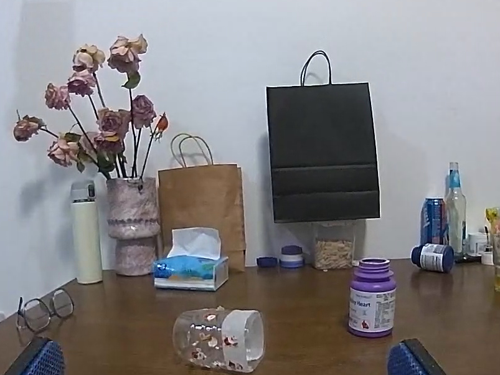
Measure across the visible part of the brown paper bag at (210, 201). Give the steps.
Actual size ≈ 21.1 cm
Endpoints: (159, 205), (242, 200)
Size in pixels = √((242 − 159)² + (205 − 200)²) = 83 px
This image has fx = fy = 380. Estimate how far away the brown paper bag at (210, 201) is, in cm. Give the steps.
Distance = focal length × actual size / size in pixels = 380 × 21.1 / 83 = 96.6 cm
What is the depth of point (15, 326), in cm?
54.4
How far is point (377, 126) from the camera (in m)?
0.965
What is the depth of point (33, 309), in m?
0.552
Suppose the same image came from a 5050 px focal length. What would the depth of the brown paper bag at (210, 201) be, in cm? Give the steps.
Distance = focal length × actual size / size in pixels = 5050 × 21.1 / 83 = 1283.8 cm
